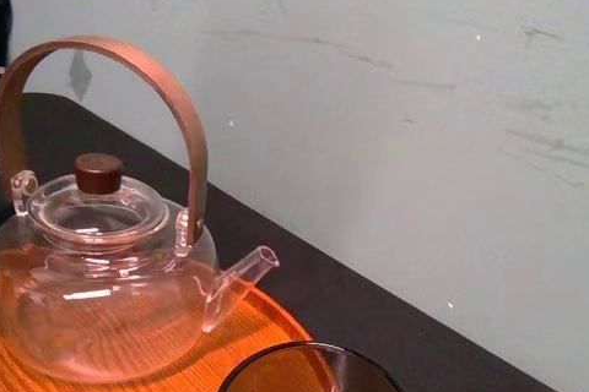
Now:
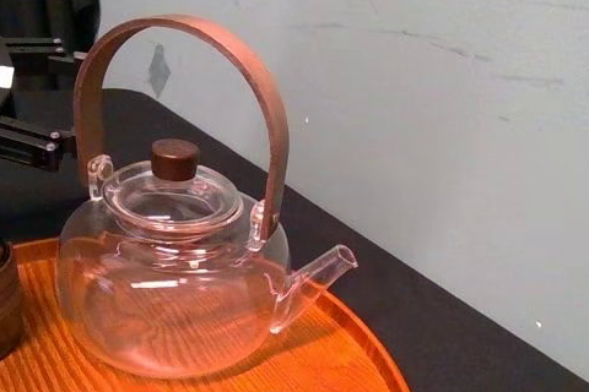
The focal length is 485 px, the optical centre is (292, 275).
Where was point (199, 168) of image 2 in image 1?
[123, 179]
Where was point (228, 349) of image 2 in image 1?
[164, 350]
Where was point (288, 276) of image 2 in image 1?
[217, 277]
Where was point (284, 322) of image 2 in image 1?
[215, 321]
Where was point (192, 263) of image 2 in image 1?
[122, 272]
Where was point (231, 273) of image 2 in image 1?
[162, 278]
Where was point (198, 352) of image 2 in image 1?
[135, 355]
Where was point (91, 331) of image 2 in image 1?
[26, 344]
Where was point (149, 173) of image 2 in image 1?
[73, 186]
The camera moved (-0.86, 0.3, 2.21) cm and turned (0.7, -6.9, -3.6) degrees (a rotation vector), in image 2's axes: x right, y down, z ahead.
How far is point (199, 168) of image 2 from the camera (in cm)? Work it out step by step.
In image 1: (123, 179)
Lens distortion: small
Corrected for the turn = (123, 179) rotated by (-0.7, 6.9, 3.6) degrees = (192, 180)
Disparity in y = 180 - 168 = 12 px
Pixels from centre = 180 - 275 = -95 px
Depth = (focal length * move down - pixels from centre * move ahead) / disparity = (485 * 0.3 - (-95) * 2.21) / 12 = (145.5 - (-209.95)) / 12 = 355.45 / 12 = 29.6 cm
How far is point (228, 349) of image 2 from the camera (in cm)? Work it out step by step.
In image 1: (164, 350)
Lens distortion: small
Corrected for the turn = (164, 350) rotated by (-0.7, 6.9, 3.6) degrees = (220, 348)
Disparity in x = 220 - 228 = -8 px, too small to triangulate
Estimated depth ≈ 27.7 cm
